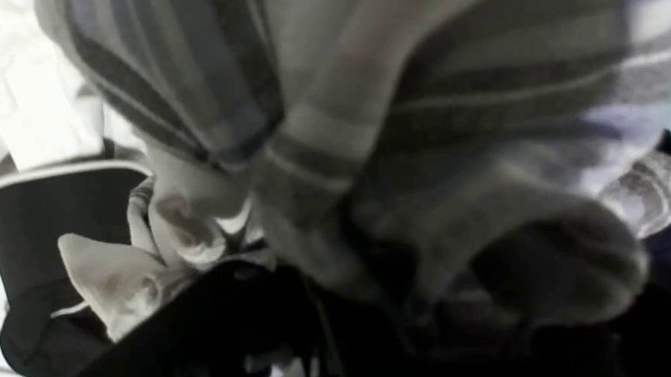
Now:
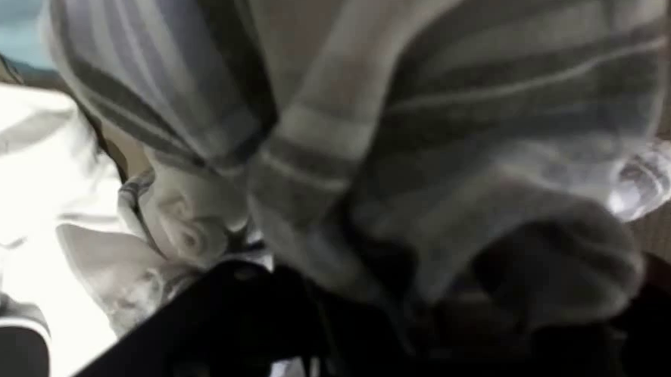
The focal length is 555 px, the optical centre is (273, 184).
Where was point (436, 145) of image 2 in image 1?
moved
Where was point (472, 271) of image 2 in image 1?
on the gripper
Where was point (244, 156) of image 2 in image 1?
moved
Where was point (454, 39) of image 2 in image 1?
moved
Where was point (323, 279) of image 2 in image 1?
on the gripper
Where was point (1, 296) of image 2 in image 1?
[103, 135]
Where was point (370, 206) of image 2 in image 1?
moved
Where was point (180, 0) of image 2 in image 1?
moved
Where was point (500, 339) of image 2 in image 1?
on the gripper
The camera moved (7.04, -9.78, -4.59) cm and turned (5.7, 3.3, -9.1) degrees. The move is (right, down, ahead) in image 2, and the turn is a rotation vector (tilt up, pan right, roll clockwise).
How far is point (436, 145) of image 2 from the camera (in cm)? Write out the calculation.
Match in image 1: it moved, so can't triangulate
Estimated depth ≈ 9.8 cm
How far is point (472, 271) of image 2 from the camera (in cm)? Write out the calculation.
Match in image 1: it moves with the camera, so can't triangulate
Estimated depth ≈ 9.5 cm
